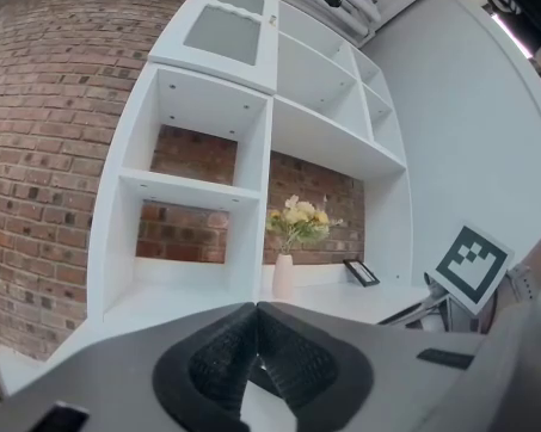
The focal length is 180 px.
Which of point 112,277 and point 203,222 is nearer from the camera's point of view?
point 112,277

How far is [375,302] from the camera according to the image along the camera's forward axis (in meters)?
0.464

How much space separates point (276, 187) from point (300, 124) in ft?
0.951

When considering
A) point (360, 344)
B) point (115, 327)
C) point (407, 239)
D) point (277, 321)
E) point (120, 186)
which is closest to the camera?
point (360, 344)

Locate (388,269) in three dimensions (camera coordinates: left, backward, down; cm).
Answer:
(-52.9, -72.1, 23.8)

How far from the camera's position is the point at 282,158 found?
0.753 m

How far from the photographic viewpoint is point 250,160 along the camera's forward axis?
41.5 cm

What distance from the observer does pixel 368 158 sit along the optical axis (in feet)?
2.108

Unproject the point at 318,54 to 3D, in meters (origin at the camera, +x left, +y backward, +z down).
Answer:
(-0.181, -0.503, -0.575)

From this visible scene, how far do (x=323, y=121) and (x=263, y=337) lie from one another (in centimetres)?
51.8

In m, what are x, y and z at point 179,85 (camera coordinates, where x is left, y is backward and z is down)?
(0.196, -0.312, -0.288)

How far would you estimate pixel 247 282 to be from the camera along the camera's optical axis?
339mm

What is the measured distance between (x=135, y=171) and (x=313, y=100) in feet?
2.650

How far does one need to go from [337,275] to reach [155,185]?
0.728 meters

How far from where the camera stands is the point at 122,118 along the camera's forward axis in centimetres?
23.1

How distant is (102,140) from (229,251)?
564 millimetres

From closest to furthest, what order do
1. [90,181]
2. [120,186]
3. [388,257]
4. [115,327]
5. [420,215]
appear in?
[115,327] < [120,186] < [90,181] < [388,257] < [420,215]

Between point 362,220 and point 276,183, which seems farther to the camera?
point 362,220

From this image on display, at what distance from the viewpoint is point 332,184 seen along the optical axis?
0.893 meters

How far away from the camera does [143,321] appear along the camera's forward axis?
0.738 ft

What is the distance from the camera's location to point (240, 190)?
32.2 centimetres

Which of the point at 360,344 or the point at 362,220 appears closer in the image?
the point at 360,344

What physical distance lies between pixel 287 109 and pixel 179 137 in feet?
1.254
